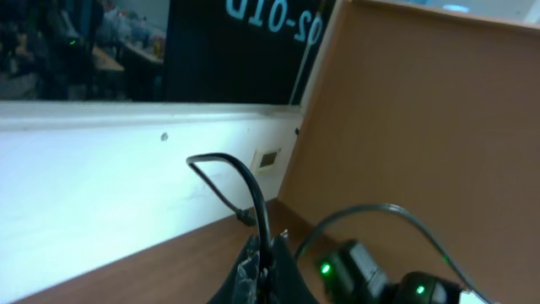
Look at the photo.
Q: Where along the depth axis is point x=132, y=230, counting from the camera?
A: About 0.668 m.
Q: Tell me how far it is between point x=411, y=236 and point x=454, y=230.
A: About 0.119 m.
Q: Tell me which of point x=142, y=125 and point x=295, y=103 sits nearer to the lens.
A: Point x=142, y=125.
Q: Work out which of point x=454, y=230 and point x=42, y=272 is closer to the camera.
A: Point x=42, y=272.
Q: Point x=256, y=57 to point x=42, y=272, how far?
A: About 0.700 m.
